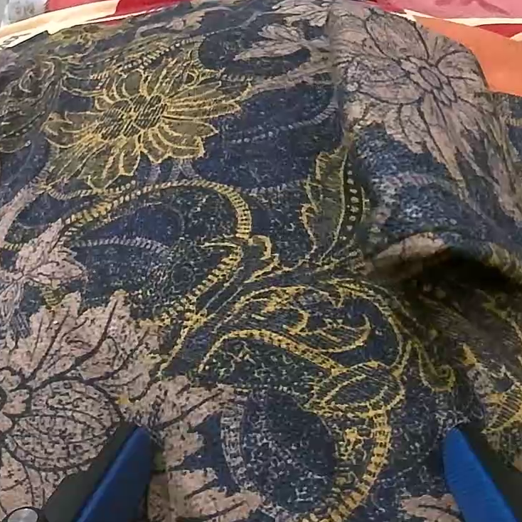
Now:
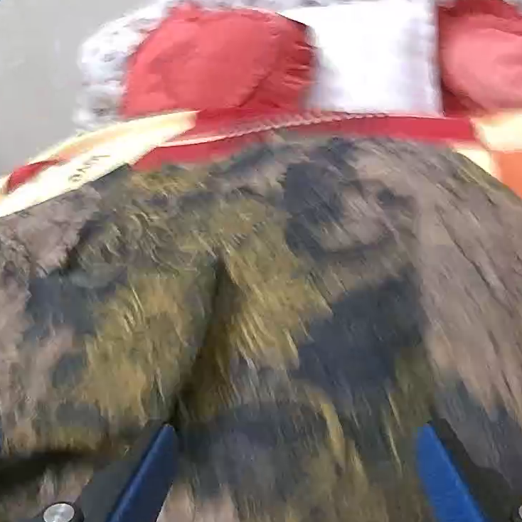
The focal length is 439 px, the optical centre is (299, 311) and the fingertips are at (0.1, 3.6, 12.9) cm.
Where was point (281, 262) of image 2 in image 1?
[191, 73]
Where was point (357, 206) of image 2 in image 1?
[273, 29]
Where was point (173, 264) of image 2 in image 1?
[84, 90]
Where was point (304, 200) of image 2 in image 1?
[220, 28]
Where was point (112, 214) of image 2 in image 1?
[27, 64]
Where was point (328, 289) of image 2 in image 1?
[240, 91]
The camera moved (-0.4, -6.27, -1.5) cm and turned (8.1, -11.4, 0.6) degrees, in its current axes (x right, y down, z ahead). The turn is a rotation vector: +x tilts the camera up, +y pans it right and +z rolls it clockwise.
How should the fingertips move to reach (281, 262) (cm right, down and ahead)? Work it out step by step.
In image 1: (191, 73)
Lens distortion: too large to triangulate
Estimated depth ≈ 22.6 cm
Right of the camera = (x - centre x) × depth / focal length = (281 - 299) × 22.6 / 439 = -0.9 cm
Down from the camera = (y - centre y) × depth / focal length = (262 - 311) × 22.6 / 439 = -2.5 cm
From the fingertips = (right, down, depth) - fingertips = (-0.9, -2.5, 22.6) - (0.1, 3.6, 12.9) = (-1.0, -6.1, 9.7) cm
Would closing now pinch that exact spot? no
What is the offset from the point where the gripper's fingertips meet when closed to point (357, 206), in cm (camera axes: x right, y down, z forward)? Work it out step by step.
In image 1: (273, 29)
Lens distortion: too large to triangulate
Estimated depth ≈ 23.1 cm
Right of the camera ≈ 3.1 cm
Down from the camera ≈ -5.7 cm
From the fingertips = (right, down, depth) - fingertips = (3.1, -5.7, 23.1) - (0.1, 3.6, 12.9) = (3.0, -9.3, 10.2) cm
Would closing now pinch that exact spot? no
